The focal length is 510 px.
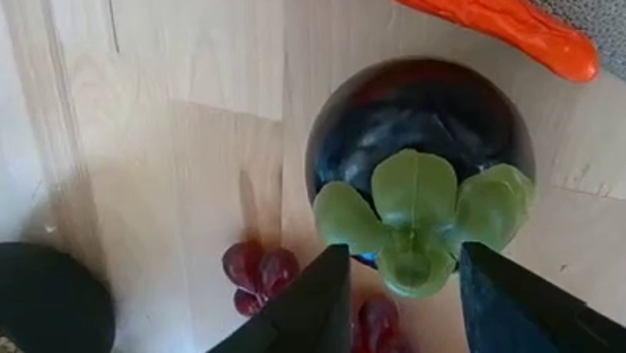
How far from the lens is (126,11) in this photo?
0.193 m

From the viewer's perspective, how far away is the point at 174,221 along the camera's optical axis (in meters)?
0.234

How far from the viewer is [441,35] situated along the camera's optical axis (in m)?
0.152

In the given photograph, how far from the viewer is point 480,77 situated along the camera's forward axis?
133mm

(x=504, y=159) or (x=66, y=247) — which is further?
(x=66, y=247)

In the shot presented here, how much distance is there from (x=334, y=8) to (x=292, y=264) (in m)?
0.100

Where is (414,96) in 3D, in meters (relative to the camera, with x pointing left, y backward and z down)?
(-0.026, -0.126, -0.020)

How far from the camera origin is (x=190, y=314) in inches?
10.23

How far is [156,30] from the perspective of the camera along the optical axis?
0.192 m

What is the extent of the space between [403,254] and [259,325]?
1.98 inches

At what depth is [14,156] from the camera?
25.1cm

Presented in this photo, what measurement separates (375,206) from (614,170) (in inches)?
3.44

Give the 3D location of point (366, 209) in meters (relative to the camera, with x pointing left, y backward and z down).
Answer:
(-0.013, -0.119, 0.008)

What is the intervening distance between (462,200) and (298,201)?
3.85 inches

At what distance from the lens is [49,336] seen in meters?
0.232

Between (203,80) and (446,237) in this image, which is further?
(203,80)

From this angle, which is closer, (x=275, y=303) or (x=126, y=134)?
(x=275, y=303)
